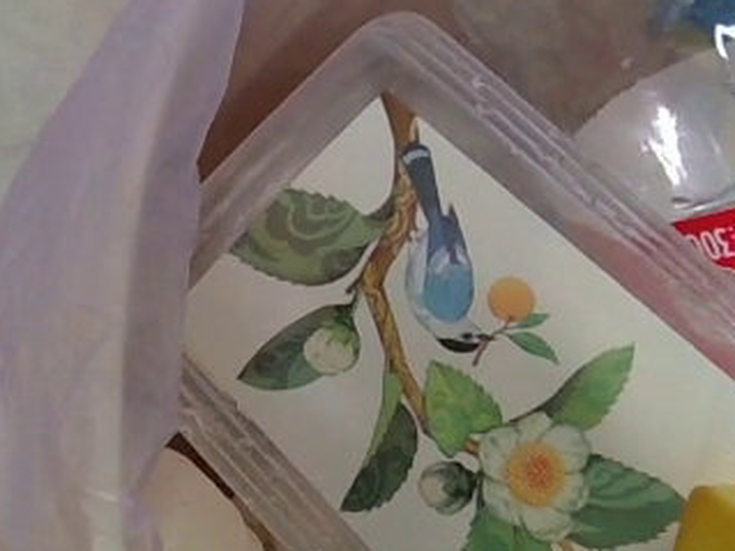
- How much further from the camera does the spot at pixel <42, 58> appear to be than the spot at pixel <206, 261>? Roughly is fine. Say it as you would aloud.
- thirty-one centimetres
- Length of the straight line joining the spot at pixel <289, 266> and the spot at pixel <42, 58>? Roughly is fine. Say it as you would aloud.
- thirty-six centimetres
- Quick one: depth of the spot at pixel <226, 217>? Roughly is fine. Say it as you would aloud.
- ten centimetres
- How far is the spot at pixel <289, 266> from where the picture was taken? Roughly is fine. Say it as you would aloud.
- ten centimetres
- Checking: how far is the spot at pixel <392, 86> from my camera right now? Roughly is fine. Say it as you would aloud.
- nine centimetres
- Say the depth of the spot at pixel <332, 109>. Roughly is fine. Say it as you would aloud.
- ten centimetres
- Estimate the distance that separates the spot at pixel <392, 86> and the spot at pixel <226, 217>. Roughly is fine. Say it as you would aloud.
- two centimetres
